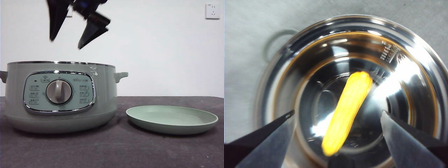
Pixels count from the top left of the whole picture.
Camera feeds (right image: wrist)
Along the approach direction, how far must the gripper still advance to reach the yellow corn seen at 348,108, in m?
Close to 0.086 m.

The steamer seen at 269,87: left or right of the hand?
Left, as far as I can tell.

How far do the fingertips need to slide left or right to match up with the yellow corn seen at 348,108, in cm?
It's 1.4 cm to the right.

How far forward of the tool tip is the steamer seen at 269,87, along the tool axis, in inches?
Roughly 2.6 in ahead of the tips.

